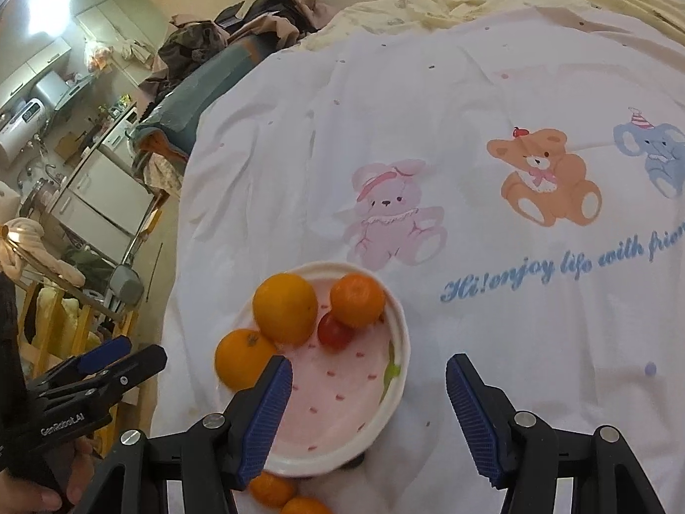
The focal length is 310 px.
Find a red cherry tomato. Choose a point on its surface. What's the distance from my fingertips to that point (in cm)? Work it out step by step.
Where the fingertips would meet: at (371, 367), depth ≈ 12.9 cm
Red cherry tomato: at (335, 336), depth ≈ 25.3 cm
Forward = object depth - fingertip depth = 25.3 - 12.9 = 12.4 cm
Right of the fingertips ≈ -2.9 cm
Down from the fingertips ≈ 0.9 cm
Total distance = sqrt(forward^2 + right^2 + down^2) = sqrt(12.4^2 + (-2.9)^2 + 0.9^2) = 12.8 cm
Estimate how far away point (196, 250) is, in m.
0.372
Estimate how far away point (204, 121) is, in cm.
45.8
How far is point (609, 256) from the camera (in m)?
0.194
